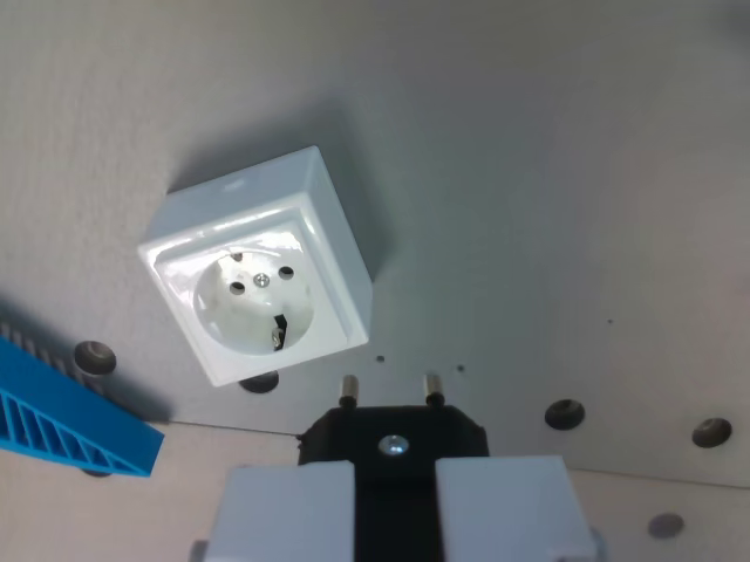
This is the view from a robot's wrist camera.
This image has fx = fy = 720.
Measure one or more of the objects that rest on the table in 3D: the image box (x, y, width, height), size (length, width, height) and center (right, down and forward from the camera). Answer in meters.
white power socket: [138, 146, 235, 239]; [0.060, 0.059, 0.050]; [-0.038, -0.008, 0.258] m

